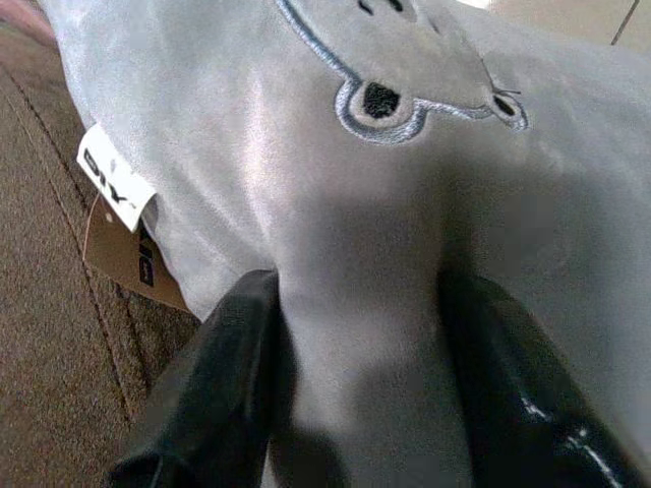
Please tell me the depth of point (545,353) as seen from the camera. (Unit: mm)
approx. 66mm
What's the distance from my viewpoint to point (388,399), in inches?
approx. 3.0in
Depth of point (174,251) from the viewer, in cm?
approx. 11.9cm
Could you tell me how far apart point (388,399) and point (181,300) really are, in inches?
approx. 3.2in
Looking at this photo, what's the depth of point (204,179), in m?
approx. 0.097m
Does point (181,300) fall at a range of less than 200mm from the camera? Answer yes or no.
yes
